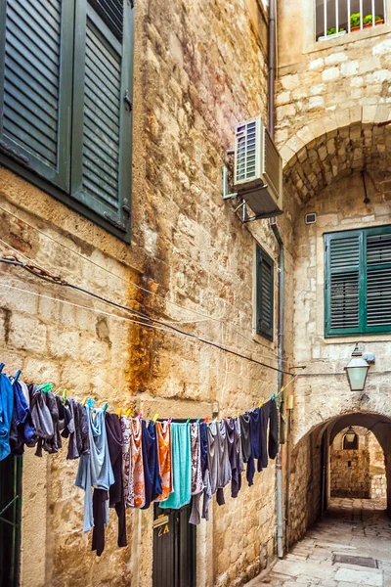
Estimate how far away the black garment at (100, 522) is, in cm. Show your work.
Edges: (100, 489), (99, 556)
True size ≈ 37.5 cm
Size in pixels = √((100 − 99)² + (556 − 489)²) = 67 px
Focal length ≈ 560 px
Depth = focal length × true size / size in pixels = 560 × 37.5 / 67 = 313.4 cm
